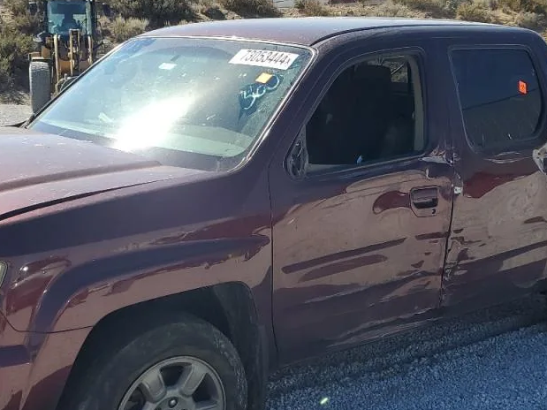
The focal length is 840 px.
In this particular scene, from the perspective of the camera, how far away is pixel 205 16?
112 feet

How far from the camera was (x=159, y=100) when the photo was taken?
3952mm

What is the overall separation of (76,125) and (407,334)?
1998 mm

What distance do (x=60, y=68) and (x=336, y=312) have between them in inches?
719

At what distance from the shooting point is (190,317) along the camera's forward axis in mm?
3234

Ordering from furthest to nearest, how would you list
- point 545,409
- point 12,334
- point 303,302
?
point 545,409
point 303,302
point 12,334

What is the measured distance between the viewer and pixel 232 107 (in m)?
3.70

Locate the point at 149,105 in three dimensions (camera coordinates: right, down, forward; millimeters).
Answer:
(-579, -462, 3947)

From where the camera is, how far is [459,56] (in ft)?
14.3

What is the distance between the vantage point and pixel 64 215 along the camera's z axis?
2.90 meters

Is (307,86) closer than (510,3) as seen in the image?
Yes

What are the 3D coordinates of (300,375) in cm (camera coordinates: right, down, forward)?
(15, 92, 449)

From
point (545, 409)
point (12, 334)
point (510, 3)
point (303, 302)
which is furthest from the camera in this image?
point (510, 3)

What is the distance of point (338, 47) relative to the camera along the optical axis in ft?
12.6

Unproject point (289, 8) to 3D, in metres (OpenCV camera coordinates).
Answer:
(0.71, -9.00, 39.31)

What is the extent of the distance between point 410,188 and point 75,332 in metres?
1.75

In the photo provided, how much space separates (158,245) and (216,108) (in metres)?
0.88

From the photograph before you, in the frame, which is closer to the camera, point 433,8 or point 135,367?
point 135,367

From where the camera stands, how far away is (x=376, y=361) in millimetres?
4749

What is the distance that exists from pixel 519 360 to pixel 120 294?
2.83 meters

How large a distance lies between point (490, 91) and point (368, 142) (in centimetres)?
89

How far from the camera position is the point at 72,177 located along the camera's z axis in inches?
127

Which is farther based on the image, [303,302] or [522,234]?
[522,234]
